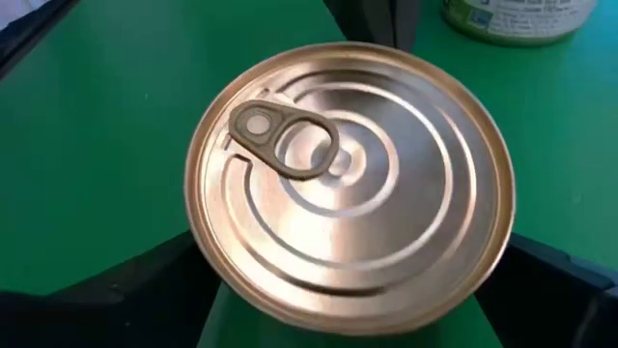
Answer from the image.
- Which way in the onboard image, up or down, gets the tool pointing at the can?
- To face the can head-on, the arm should shift in its camera frame up.
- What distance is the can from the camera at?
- From the lens, the can is about 8.7 cm away.
